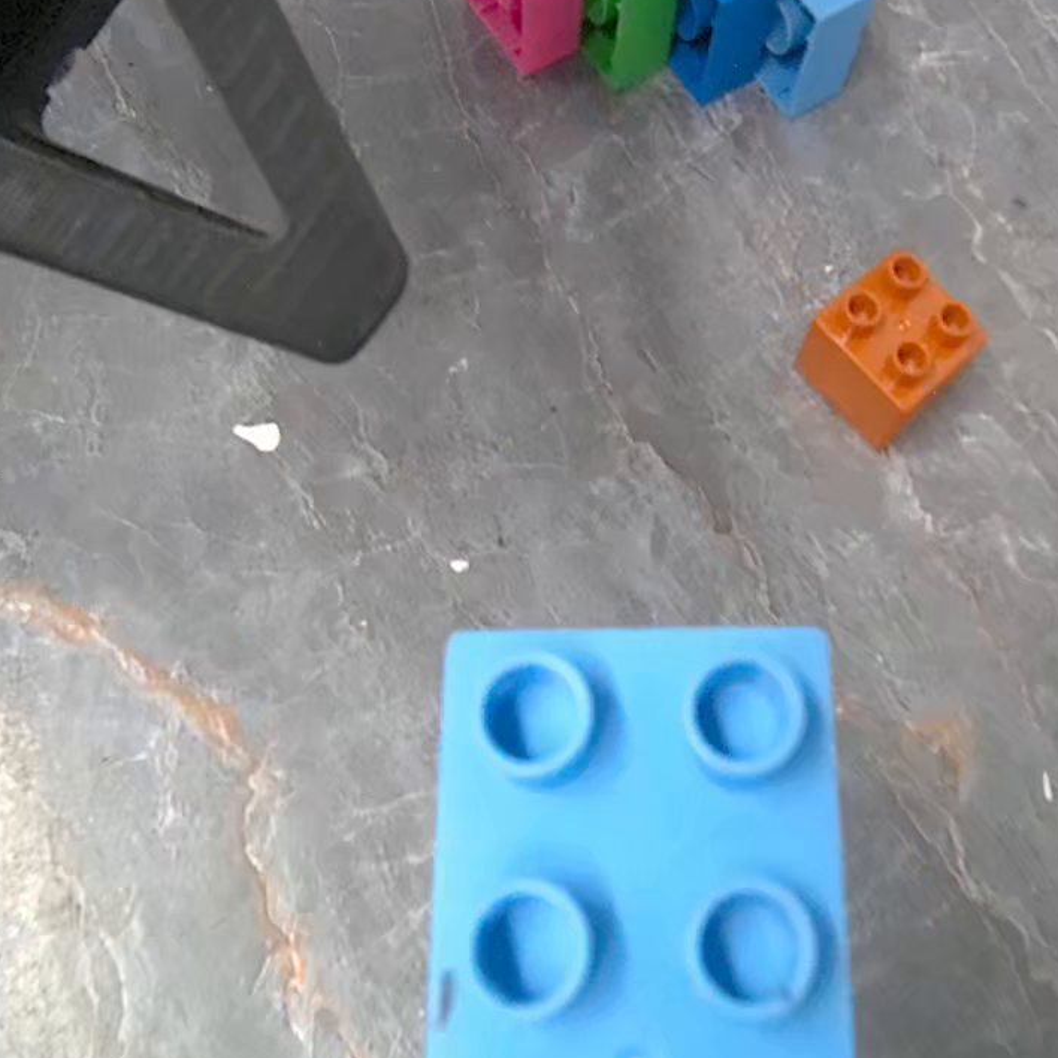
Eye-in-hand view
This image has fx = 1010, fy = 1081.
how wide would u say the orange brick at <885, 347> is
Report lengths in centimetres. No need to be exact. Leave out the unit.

4

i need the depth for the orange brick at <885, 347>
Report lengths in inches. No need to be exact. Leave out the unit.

10

